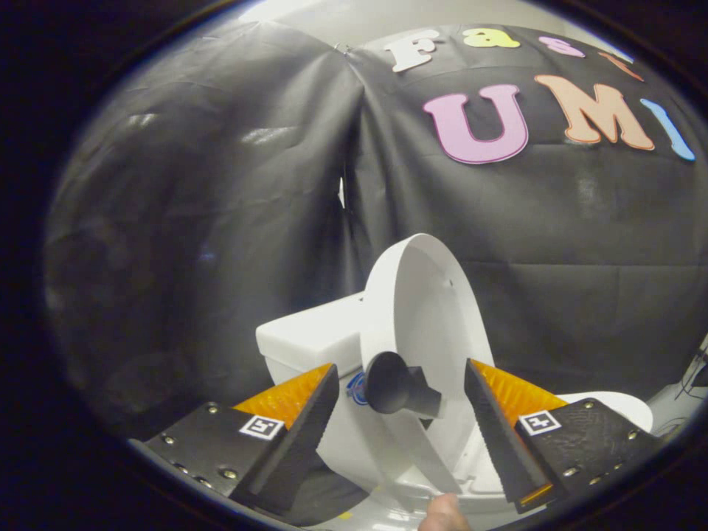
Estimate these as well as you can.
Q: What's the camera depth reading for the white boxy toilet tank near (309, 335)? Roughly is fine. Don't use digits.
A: Twenty centimetres
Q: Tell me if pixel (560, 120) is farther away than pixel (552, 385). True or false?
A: False
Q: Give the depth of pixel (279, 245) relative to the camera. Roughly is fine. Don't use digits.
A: Fifty-five centimetres
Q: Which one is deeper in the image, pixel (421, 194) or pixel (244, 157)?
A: Pixel (421, 194)
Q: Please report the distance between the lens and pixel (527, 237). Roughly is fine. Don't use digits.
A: Fifty-two centimetres
